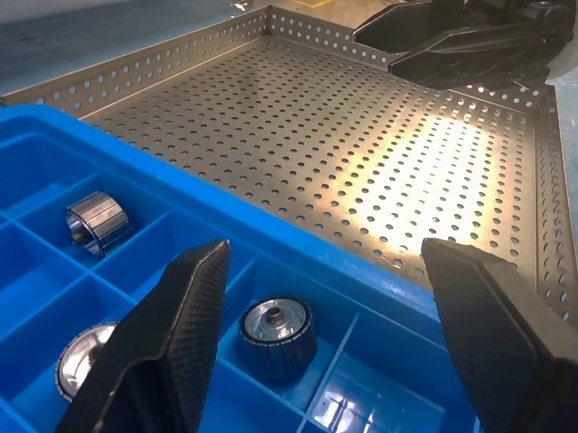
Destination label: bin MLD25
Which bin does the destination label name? The label names bin MLD25.
Is the point at (70, 141) more in the foreground than the metal rollers at pixel (278, 330)? Reply YES or NO. NO.
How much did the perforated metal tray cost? Can't tell from the photo.
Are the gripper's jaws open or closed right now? They are open.
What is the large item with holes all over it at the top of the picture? It is a perforated metal tray with raised edges.
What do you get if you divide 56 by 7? It's 8.
